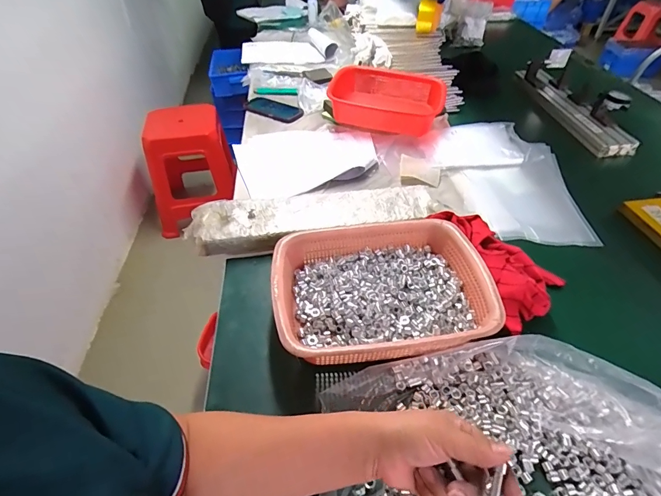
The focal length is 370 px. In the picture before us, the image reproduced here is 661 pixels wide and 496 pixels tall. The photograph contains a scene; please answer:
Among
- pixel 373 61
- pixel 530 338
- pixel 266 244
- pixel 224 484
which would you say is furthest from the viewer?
pixel 373 61

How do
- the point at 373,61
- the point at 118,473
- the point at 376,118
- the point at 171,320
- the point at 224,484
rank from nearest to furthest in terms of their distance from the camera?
the point at 118,473 → the point at 224,484 → the point at 376,118 → the point at 373,61 → the point at 171,320

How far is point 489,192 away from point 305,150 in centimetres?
46.2

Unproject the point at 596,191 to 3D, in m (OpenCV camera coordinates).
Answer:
(0.653, -0.139, 0.907)

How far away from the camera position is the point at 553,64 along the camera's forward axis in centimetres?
109.9

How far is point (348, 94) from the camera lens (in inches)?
41.36

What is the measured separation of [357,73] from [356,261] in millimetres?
653

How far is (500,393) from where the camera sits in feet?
1.473

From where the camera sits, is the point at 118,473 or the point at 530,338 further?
the point at 530,338

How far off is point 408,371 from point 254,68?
108.5cm

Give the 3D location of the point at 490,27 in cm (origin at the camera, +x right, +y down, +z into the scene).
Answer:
(69.2, -95.3, 159.5)

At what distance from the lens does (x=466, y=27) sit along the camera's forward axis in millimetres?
1400

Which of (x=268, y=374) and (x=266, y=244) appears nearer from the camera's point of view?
(x=268, y=374)

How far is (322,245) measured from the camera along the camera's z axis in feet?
1.932

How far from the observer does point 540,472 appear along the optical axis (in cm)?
40.6

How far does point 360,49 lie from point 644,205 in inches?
31.02

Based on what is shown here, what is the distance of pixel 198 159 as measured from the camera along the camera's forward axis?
5.868 ft

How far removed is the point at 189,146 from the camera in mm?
1468

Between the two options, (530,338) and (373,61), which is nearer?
(530,338)

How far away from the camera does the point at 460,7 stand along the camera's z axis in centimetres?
139.1

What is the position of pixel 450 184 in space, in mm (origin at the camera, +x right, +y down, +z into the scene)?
(259, -137, 799)

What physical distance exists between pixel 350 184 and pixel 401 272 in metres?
0.291

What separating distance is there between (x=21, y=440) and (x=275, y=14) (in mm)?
1911
